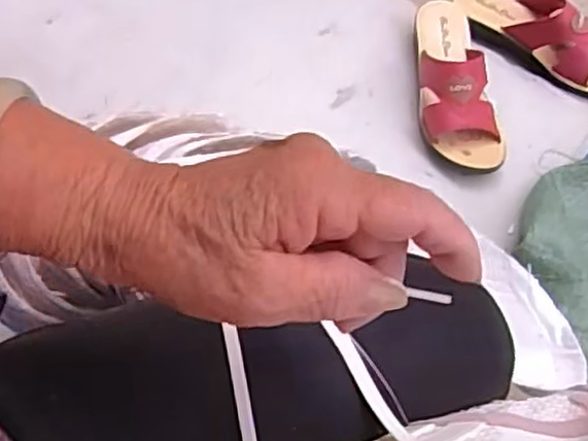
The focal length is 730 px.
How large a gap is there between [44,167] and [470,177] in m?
0.661

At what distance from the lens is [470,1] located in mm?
899

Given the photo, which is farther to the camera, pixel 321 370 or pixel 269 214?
pixel 321 370

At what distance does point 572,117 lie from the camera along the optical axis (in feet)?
2.816

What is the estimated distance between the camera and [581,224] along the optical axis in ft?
2.636

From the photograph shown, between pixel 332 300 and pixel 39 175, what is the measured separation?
0.103 meters

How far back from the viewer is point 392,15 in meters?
0.953

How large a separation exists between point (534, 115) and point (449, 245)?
0.673 meters

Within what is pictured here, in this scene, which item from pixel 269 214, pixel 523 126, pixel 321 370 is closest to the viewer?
pixel 269 214

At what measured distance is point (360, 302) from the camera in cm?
25.4

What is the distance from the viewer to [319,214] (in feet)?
0.761

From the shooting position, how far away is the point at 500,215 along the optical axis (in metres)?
0.817

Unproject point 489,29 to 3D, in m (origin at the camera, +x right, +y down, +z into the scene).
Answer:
(0.240, -0.234, 0.893)

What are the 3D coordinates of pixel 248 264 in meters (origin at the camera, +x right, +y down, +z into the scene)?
(-0.014, 0.014, 0.229)

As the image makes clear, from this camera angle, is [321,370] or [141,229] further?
[321,370]

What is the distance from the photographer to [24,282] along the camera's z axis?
593 millimetres

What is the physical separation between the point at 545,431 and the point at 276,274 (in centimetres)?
19.1

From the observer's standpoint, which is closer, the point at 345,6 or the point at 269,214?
the point at 269,214

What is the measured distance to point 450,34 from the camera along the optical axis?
0.878 metres

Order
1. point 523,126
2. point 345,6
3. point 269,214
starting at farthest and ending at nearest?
point 345,6
point 523,126
point 269,214

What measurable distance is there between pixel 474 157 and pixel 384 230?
60.8 centimetres

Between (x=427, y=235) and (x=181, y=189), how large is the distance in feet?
0.271

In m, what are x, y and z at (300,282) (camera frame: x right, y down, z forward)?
(0.002, 0.020, 0.236)
